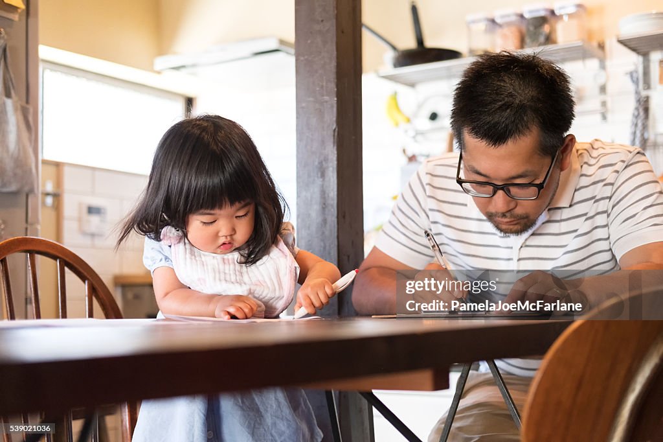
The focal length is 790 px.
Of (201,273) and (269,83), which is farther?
(269,83)

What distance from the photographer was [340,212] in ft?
6.51

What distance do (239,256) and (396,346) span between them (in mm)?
953

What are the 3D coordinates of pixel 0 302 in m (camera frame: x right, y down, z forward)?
(-1.32, 0.32, 3.17)

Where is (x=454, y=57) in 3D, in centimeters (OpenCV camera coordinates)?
(67, -88, 429)

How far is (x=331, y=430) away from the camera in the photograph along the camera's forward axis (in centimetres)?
191

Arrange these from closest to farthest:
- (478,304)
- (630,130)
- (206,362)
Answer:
(206,362) < (478,304) < (630,130)

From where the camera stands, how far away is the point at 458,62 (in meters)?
4.21

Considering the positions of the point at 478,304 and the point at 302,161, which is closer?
the point at 478,304

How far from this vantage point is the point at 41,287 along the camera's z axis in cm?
413

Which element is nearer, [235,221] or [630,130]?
[235,221]

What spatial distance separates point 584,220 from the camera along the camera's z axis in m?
1.86

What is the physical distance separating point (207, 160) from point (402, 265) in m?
0.64

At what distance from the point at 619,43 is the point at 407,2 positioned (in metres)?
1.35

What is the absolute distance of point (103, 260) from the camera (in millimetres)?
4641

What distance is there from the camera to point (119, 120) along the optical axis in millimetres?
5027

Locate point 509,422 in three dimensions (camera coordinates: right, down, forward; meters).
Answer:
(0.37, 0.42, 1.65)

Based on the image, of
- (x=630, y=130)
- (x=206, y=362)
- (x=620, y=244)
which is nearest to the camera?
(x=206, y=362)

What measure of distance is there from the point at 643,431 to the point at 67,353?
22.6 inches

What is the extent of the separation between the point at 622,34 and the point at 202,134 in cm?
272

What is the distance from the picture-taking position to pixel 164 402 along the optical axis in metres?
1.39

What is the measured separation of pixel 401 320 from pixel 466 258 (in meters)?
0.79

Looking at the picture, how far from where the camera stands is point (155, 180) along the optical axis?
169 centimetres
